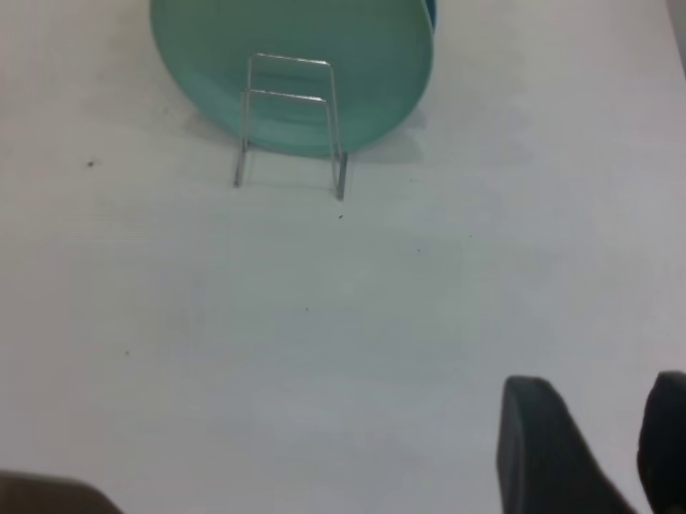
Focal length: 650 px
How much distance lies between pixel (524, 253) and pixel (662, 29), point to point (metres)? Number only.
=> 0.308
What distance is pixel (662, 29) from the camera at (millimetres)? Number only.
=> 633
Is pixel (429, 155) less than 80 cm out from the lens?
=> Yes
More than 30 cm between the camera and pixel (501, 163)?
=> Yes
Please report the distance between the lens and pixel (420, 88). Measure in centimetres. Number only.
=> 47.6
